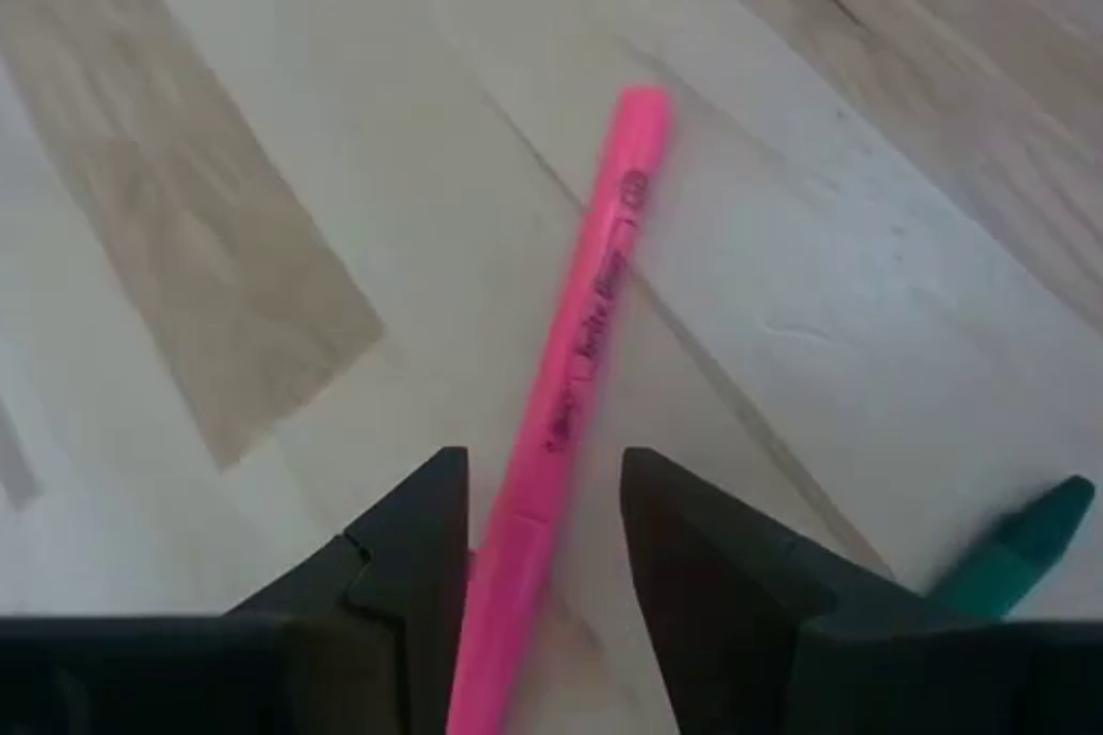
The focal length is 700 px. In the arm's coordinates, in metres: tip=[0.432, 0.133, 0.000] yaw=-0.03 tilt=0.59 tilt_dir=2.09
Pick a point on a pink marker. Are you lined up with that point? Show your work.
Pink marker: at (578, 349)
Where the gripper would land: (560, 474)
Error right in the image ≈ 0.002 m
Error up in the image ≈ 0.021 m
Image right, in the arm's axes = (cos(yaw), sin(yaw)) = (cos(-0.03), sin(-0.03)) = (1.000, -0.030)
Image up, in the arm's axes = (-sin(yaw), cos(yaw)) = (0.030, 1.000)
Move = error right × image right + error up × image up = 0.002 × (1.000, -0.030) + 0.021 × (0.030, 1.000) = (0.003, 0.021) m
Goal = tip + move = (0.432, 0.133) + (0.003, 0.021) = (0.435, 0.154) m
Distance to move = √(0.003² + 0.021²) = 0.021 m
Lined up (within 0.02 m)? 0.021 ≥ 0.02, so no
